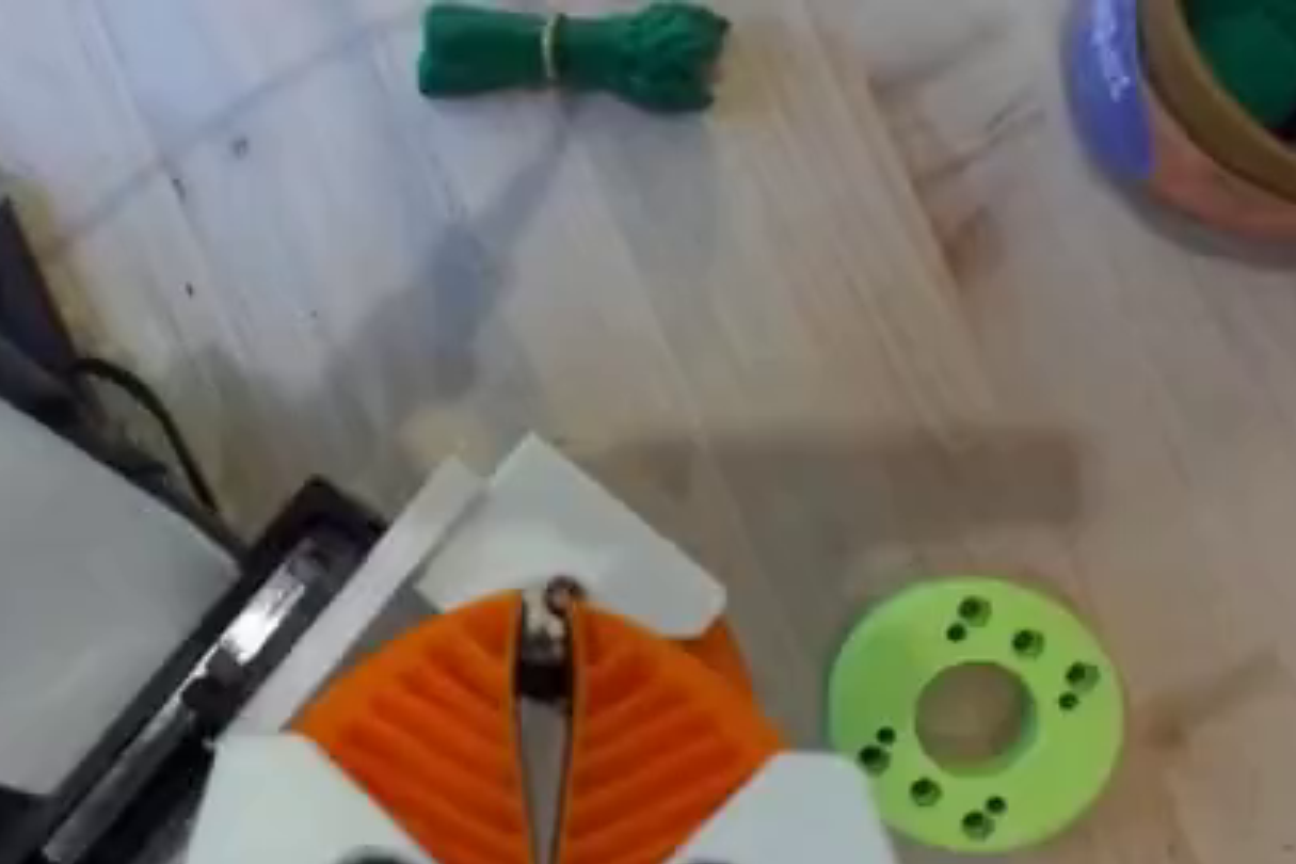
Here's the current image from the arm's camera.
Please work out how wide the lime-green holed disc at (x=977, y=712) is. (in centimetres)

About 8.9cm

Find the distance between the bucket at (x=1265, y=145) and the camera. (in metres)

About 0.290m

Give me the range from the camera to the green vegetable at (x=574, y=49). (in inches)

About 14.8in

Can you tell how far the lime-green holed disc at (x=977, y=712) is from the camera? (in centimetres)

About 38.8cm

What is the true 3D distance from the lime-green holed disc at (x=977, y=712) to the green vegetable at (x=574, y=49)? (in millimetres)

About 253mm

